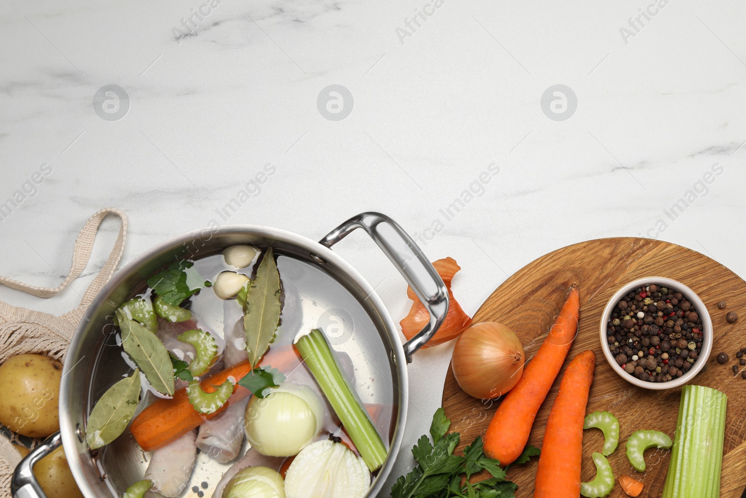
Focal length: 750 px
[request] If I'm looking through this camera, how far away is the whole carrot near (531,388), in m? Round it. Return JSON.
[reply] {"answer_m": 0.60}
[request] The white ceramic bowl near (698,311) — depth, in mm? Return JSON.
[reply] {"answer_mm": 597}
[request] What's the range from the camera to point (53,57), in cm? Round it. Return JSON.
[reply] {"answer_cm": 73}
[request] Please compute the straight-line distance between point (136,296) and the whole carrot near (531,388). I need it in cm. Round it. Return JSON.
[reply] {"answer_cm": 32}
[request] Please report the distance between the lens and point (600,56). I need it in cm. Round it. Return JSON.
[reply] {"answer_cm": 72}
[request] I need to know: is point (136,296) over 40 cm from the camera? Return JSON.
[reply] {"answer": true}
